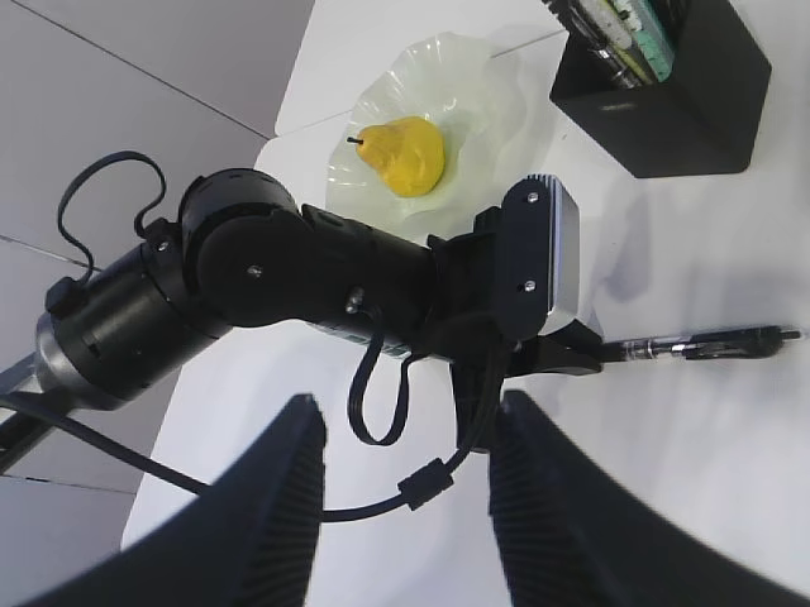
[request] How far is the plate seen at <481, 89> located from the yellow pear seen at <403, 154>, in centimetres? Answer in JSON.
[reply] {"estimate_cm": 9}
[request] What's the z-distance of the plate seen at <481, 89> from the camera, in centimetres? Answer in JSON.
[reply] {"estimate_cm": 56}
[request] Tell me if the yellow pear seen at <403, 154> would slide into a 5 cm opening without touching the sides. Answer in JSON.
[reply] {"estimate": false}
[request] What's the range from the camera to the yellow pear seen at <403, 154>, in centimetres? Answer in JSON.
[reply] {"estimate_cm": 55}
